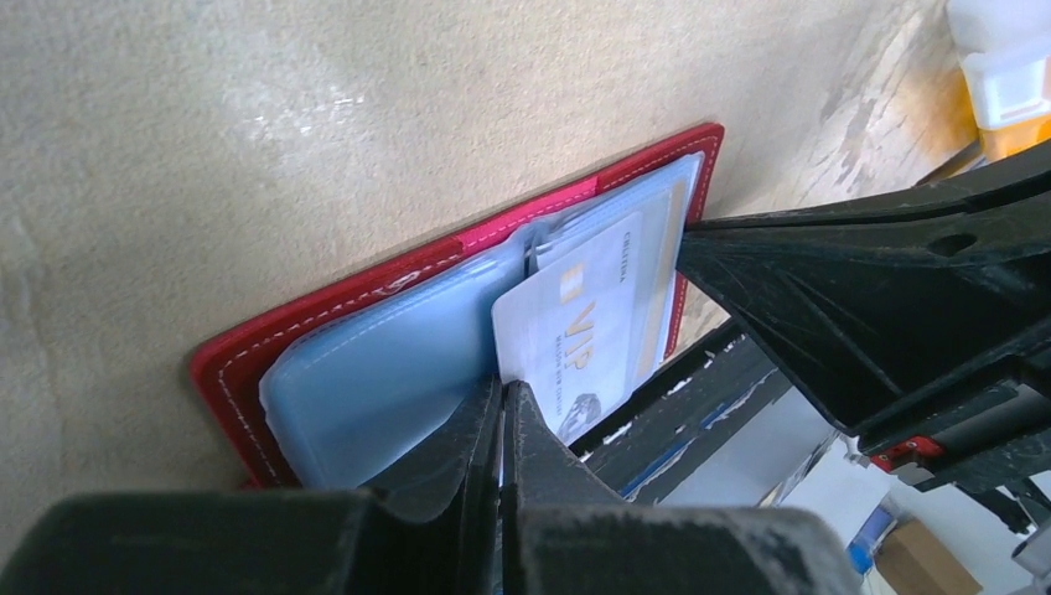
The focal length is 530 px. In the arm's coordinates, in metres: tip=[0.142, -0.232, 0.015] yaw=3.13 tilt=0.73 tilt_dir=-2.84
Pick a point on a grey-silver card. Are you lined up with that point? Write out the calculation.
Grey-silver card: pixel (569, 329)
Spot straight below the gripper: (484, 371)
Error right in the picture ≈ 0.026 m
Error up in the picture ≈ 0.007 m
Picture right, in the arm's axes = (cos(yaw), sin(yaw)) = (cos(3.13), sin(3.13)) = (-1.000, 0.012)
Picture up, in the arm's axes = (-sin(yaw), cos(yaw)) = (-0.012, -1.000)
Move = error right * picture right + error up * picture up = 0.026 * (-1.000, 0.012) + 0.007 * (-0.012, -1.000) = (-0.026, -0.007) m
Goal = tip + move = (0.142, -0.232) + (-0.026, -0.007) = (0.116, -0.239) m
Length of the move = sqrt((-0.026)^2 + (-0.007)^2) = 0.027 m
Lined up (within 0.02 m)? 0.027 >= 0.02, so no
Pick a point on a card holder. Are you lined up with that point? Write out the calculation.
Card holder: pixel (371, 288)
Spot straight below the gripper: (484, 371)
Error right in the picture ≈ -0.029 m
Error up in the picture ≈ 0.044 m
Picture right, in the arm's axes = (cos(yaw), sin(yaw)) = (cos(3.13), sin(3.13)) = (-1.000, 0.012)
Picture up, in the arm's axes = (-sin(yaw), cos(yaw)) = (-0.012, -1.000)
Move = error right * picture right + error up * picture up = -0.029 * (-1.000, 0.012) + 0.044 * (-0.012, -1.000) = (0.028, -0.044) m
Goal = tip + move = (0.142, -0.232) + (0.028, -0.044) = (0.170, -0.276) m
Length of the move = sqrt(0.028^2 + (-0.044)^2) = 0.052 m
Lined up (within 0.02 m)? 0.052 >= 0.02, so no
